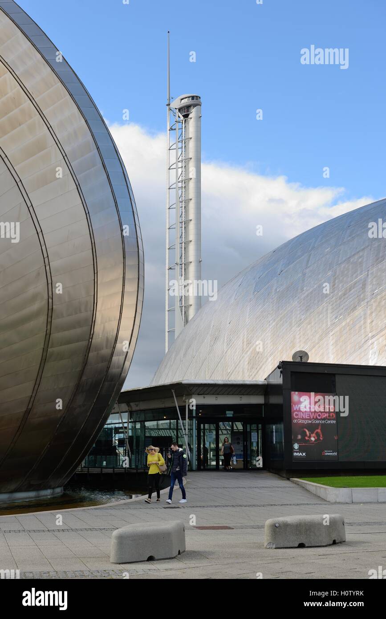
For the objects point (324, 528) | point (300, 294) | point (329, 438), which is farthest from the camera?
point (300, 294)

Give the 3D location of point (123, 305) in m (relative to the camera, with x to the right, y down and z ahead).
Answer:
(-2.01, -0.12, 19.27)

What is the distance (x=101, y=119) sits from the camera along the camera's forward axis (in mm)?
19406

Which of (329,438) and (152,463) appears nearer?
(152,463)

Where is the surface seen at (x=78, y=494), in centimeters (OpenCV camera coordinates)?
(-347, 563, 2038)

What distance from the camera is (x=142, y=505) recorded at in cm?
1702

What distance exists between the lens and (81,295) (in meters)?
17.6

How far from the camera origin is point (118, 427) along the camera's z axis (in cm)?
4184

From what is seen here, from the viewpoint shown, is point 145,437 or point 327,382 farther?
point 145,437

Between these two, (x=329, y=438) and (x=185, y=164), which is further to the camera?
(x=185, y=164)

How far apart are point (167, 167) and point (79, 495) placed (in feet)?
188

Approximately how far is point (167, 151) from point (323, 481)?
5638 centimetres

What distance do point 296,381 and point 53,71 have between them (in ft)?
48.2

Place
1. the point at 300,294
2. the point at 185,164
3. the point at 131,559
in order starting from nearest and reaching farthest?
the point at 131,559
the point at 300,294
the point at 185,164

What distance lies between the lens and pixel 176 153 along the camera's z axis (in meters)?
72.2

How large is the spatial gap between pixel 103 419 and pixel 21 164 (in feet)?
25.1

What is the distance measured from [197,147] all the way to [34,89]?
5495cm

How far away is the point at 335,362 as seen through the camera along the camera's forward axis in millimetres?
30406

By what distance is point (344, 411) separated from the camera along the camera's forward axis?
1053 inches

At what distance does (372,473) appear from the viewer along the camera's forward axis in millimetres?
26812

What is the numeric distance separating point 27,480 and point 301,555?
10786mm

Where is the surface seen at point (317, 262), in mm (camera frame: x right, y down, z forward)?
(6372, -2424, 34312)

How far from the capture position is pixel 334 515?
34.9 feet
